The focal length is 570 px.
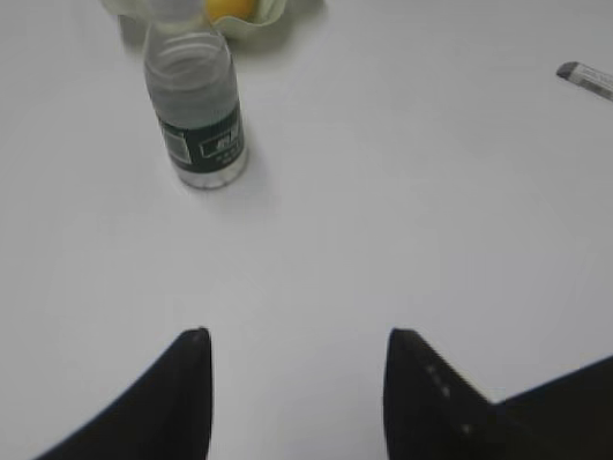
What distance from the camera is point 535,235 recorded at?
0.417 metres

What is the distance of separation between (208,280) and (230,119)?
11.3 centimetres

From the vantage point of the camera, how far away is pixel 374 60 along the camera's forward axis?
0.505m

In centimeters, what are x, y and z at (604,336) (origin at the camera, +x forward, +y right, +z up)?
(37.9, 19.2, -6.9)

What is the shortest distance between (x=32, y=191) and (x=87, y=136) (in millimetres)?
62

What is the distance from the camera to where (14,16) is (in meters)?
0.535

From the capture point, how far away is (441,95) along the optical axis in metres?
0.483

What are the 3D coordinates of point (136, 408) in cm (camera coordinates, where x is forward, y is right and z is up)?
(8.5, -2.5, -2.7)

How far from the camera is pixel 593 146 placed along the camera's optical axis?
0.456 metres

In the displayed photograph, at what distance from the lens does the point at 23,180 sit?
44.0cm

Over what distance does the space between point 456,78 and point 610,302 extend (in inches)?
8.59

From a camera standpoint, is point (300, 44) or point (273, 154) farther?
point (300, 44)

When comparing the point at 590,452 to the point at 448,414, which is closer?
the point at 448,414

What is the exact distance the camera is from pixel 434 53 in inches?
20.01

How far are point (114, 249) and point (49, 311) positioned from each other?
0.061 metres

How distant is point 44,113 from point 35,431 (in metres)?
0.262

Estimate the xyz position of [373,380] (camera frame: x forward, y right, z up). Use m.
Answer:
(0.363, 0.042, -0.095)

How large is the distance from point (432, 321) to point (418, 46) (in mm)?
260

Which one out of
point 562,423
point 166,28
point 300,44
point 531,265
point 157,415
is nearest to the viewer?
point 157,415

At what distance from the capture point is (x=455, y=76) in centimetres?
49.4

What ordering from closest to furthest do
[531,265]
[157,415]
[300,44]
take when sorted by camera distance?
[157,415]
[531,265]
[300,44]

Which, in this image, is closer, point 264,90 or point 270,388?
point 270,388

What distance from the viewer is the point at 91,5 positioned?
54.3cm
